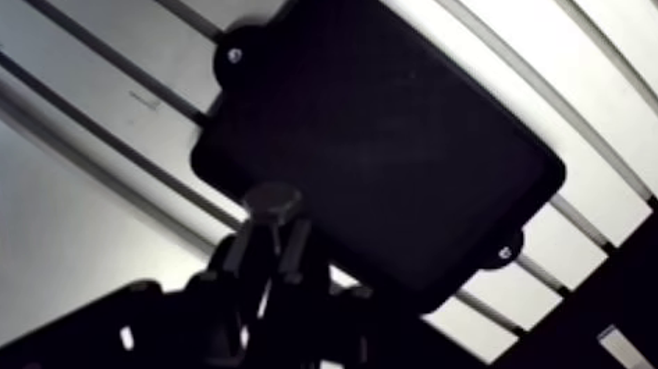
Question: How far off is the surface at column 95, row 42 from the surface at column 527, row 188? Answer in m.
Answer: I'd say 0.299 m.

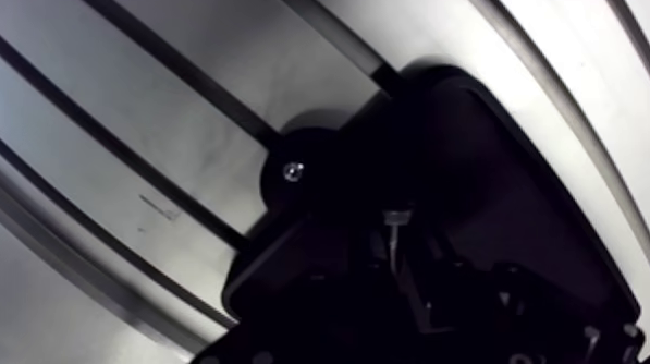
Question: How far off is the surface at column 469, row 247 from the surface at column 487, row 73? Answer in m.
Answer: I'd say 0.079 m.

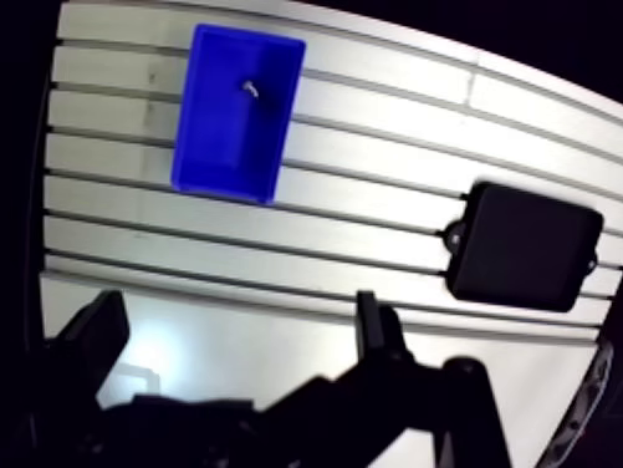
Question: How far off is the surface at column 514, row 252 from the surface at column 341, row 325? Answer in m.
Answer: I'd say 0.238 m.

